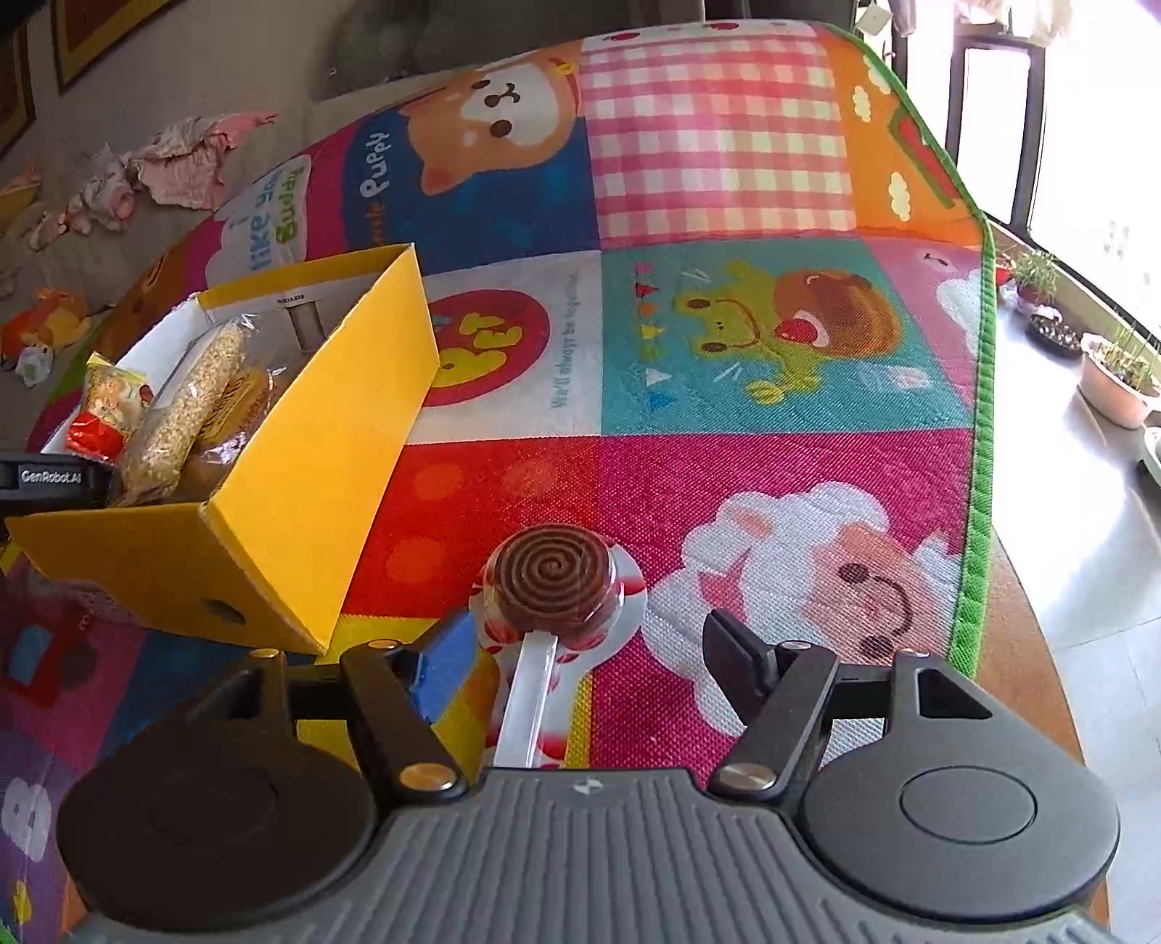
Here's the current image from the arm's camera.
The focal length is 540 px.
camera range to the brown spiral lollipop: 6.9 in
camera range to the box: 5.3 in
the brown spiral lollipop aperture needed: 1.5 in
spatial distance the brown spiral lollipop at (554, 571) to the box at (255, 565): 3.7 in
